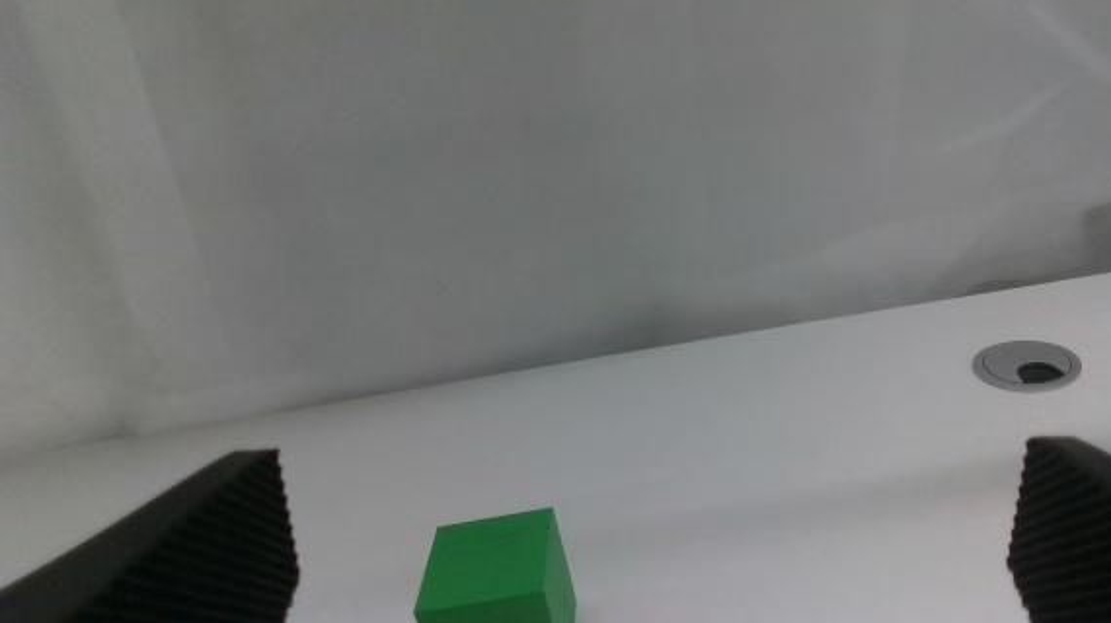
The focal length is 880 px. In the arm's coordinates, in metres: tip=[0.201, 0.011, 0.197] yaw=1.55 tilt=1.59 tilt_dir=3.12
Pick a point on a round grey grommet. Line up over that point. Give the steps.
Round grey grommet: at (1030, 368)
Where the gripper would land: below the image
Error right in the image ≈ 0.194 m
Error up in the image ≈ 0.353 m
Image right, in the arm's axes = (cos(yaw), sin(yaw)) = (cos(1.55), sin(1.55)) = (0.021, 1.000)
Image up, in the arm's axes = (-sin(yaw), cos(yaw)) = (-1.000, 0.021)
Move = error right × image right + error up × image up = 0.194 × (0.021, 1.000) + 0.353 × (-1.000, 0.021) = (-0.349, 0.201) m
Goal = tip + move = (0.201, 0.011) + (-0.349, 0.201) = (-0.148, 0.212) m
Distance to move = √((-0.349)² + 0.201²) = 0.403 m
Lined up before the move (within 0.02 m)? 0.403 ≥ 0.02, so no
